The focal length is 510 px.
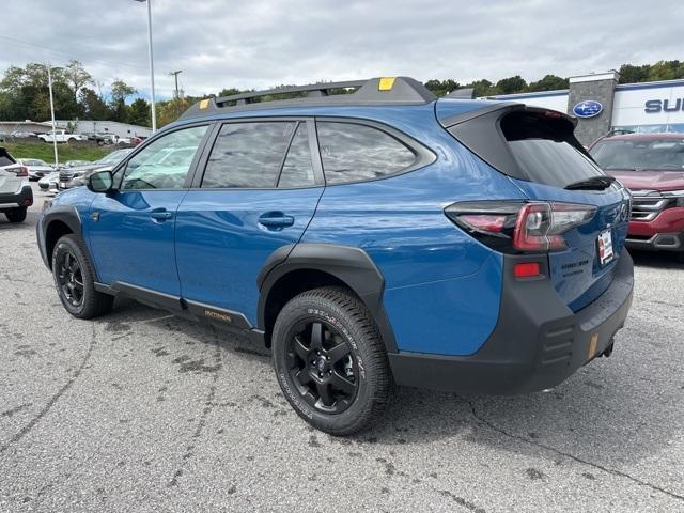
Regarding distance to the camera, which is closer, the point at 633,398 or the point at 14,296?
the point at 633,398

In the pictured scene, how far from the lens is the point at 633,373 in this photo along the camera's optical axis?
3418 millimetres

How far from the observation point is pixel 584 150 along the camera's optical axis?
10.1ft

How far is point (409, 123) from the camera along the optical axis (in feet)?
8.11

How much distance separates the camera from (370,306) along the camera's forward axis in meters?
2.38

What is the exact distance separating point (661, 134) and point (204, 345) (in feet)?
24.0

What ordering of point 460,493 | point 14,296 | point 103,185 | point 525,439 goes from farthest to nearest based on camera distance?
point 14,296, point 103,185, point 525,439, point 460,493

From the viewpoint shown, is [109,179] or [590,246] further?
[109,179]

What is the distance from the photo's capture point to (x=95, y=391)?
320 centimetres

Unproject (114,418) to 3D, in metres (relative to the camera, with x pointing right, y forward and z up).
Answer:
(-1.28, 2.88, -0.92)

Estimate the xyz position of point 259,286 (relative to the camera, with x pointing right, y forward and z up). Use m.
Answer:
(-0.46, 2.82, -0.17)

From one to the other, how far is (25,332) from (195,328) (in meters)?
1.41

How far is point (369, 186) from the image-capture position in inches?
96.3

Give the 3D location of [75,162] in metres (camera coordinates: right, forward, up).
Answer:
(-11.10, 21.17, 3.89)

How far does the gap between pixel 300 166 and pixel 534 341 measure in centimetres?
150

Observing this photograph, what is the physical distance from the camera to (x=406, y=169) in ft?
7.82

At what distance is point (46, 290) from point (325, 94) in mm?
4276

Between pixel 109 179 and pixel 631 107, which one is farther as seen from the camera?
pixel 631 107

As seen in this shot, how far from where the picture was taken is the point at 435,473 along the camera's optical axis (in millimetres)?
2381

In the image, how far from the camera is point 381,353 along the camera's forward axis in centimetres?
243

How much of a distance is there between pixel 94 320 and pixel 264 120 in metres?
2.67

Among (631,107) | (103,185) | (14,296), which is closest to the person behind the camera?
(103,185)

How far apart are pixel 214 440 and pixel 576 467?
70.7 inches
